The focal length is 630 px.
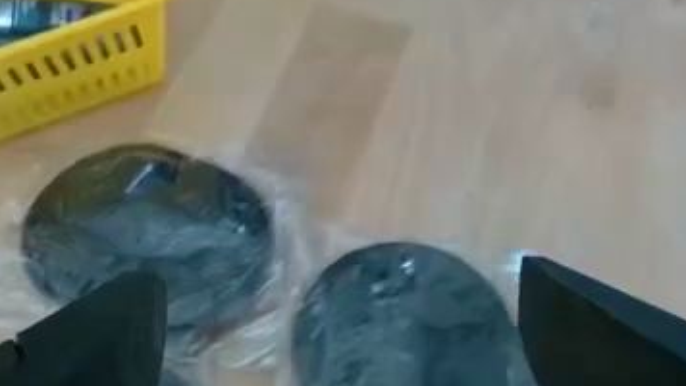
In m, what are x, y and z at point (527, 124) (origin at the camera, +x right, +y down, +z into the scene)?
(0.077, -0.029, 0.272)

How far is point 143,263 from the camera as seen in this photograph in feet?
0.730

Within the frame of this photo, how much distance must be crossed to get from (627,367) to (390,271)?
0.154m

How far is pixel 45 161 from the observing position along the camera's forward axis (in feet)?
0.852

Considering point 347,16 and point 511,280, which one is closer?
point 511,280

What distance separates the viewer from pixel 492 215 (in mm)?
250

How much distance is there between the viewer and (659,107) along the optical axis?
277 millimetres

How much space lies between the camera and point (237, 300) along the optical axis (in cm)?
22.6

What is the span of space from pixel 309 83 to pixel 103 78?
9.1 cm

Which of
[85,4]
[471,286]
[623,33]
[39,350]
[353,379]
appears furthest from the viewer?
[623,33]

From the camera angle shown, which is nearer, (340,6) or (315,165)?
(315,165)

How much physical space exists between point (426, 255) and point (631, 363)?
0.157m

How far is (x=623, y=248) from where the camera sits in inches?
9.57

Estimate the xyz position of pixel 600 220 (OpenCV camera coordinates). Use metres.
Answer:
(0.097, 0.010, 0.249)

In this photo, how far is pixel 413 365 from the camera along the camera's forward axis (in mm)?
215

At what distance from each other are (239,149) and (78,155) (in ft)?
0.234

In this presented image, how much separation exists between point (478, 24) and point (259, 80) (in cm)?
10.8

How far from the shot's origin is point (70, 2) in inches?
10.09

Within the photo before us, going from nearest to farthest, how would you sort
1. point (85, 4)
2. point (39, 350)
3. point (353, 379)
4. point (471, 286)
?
1. point (39, 350)
2. point (353, 379)
3. point (471, 286)
4. point (85, 4)

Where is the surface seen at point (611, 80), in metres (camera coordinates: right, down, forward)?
(0.117, -0.050, 0.285)

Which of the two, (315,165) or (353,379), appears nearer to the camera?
(353,379)

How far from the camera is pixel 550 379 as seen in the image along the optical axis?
0.326 ft

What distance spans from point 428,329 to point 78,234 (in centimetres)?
13.0
